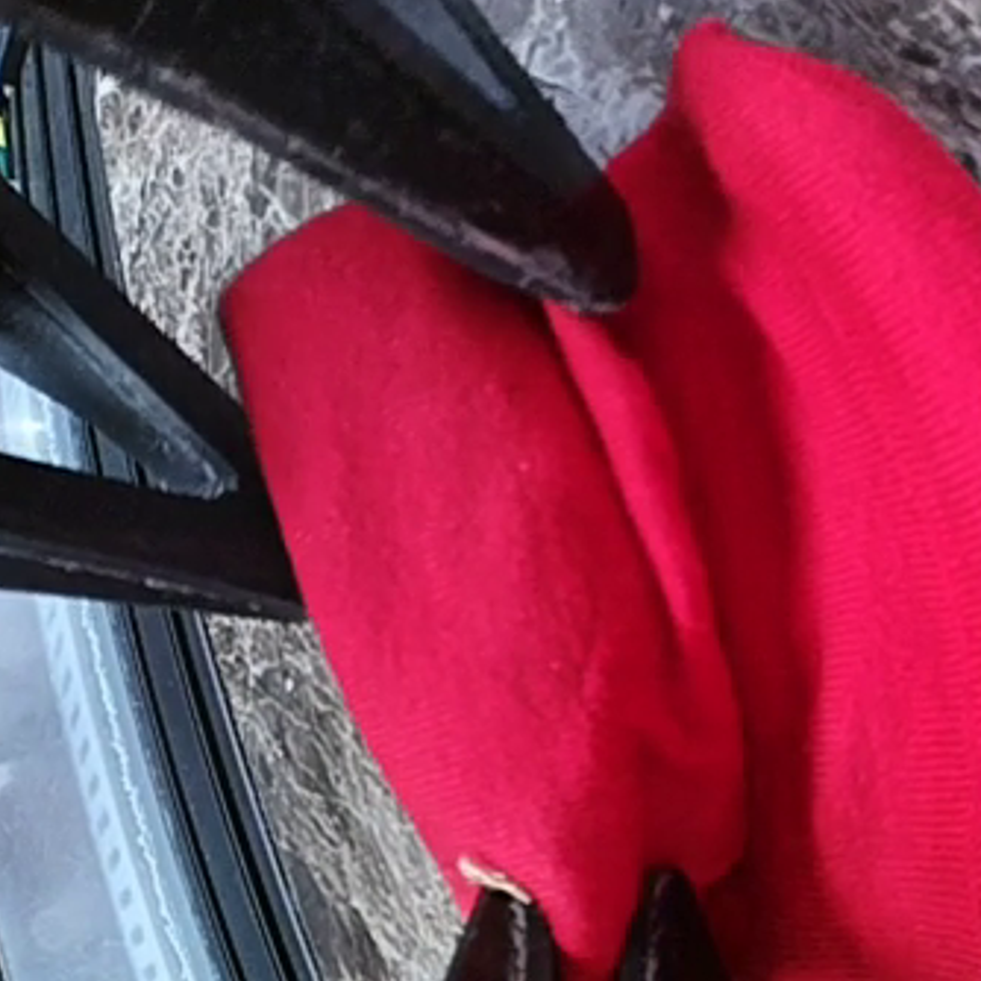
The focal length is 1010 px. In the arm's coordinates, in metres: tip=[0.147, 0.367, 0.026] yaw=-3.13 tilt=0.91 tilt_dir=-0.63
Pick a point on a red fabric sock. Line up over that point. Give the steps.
Red fabric sock: at (762, 583)
Going straight down, the gripper lands at: (585, 930)
Error right in the picture ≈ 0.007 m
Error up in the picture ≈ 0.029 m
Picture right, in the arm's axes = (cos(yaw), sin(yaw)) = (cos(-3.13), sin(-3.13)) = (-1.000, -0.012)
Picture up, in the arm's axes = (-sin(yaw), cos(yaw)) = (0.012, -1.000)
Move = error right · picture right + error up · picture up = 0.007 · (-1.000, -0.012) + 0.029 · (0.012, -1.000) = (-0.007, -0.029) m
New position = tip + move = (0.147, 0.367) + (-0.007, -0.029) = (0.140, 0.338) m
Distance to move = √((-0.007)² + (-0.029)²) = 0.030 m
Lined up to begin with (within 0.02 m)? 0.030 ≥ 0.02, so no
